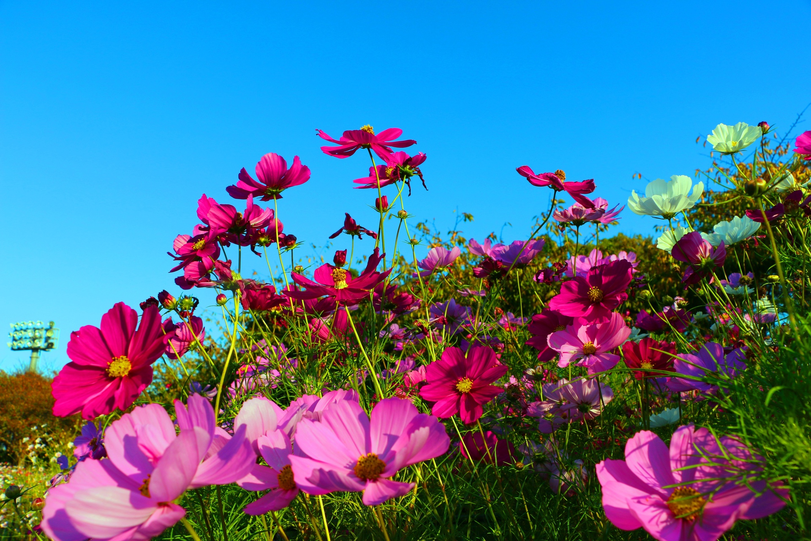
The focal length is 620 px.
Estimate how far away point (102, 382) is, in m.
0.38
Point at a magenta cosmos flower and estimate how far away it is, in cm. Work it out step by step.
Location: (364, 449)
Opposite edges: (291, 463), (445, 432)
Span in the image = √((445 − 291)² + (463 − 432)²) = 157 px
Actual span ≈ 7.8 cm
Distance = focal length × actual span / span in the image = 620 × 7.8 / 157 = 30.8 cm
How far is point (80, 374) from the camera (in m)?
0.38
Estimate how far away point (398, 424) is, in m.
0.32
